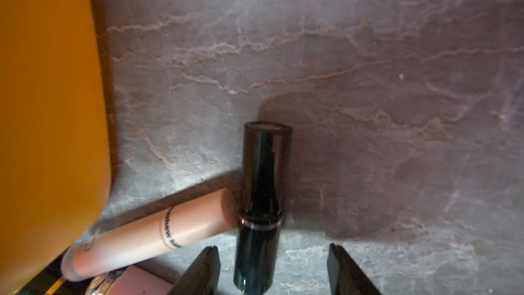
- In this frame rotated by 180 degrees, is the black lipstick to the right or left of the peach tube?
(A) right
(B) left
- (B) left
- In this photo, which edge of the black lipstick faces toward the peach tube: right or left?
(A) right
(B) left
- (B) left
